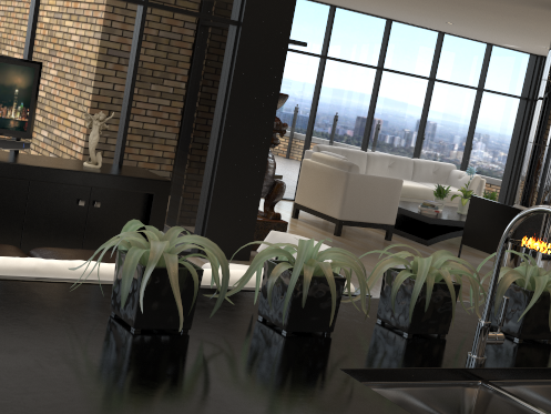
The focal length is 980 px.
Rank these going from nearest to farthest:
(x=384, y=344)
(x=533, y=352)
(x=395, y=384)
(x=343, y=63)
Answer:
(x=395, y=384) → (x=384, y=344) → (x=533, y=352) → (x=343, y=63)

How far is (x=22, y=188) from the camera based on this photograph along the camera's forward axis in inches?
274

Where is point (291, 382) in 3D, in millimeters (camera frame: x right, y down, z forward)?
(31, 353, 1961)

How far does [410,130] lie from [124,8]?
296 inches

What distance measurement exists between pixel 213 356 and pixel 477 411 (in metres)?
0.71

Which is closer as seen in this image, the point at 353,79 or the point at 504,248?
the point at 504,248

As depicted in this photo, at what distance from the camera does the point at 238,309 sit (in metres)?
2.48

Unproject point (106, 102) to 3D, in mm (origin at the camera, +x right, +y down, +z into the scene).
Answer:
(-1350, -833, 7897)

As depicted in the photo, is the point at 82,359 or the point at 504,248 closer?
the point at 82,359

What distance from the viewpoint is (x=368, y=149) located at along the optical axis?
1426 cm

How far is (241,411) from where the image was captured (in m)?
1.74

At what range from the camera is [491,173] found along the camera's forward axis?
51.2ft

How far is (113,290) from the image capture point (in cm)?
222

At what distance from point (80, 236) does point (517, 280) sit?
4.95 metres

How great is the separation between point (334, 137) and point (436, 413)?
11.7 metres

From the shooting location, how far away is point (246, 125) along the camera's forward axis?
848 cm

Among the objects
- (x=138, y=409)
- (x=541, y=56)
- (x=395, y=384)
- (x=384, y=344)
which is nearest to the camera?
(x=138, y=409)

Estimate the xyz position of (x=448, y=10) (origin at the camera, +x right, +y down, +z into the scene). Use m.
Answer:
(1.97, -2.23, 11.17)

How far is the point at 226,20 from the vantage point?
8.23 m

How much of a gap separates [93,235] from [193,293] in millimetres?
5282

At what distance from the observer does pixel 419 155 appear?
14704 mm

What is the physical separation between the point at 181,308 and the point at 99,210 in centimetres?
536

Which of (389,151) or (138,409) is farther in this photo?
(389,151)
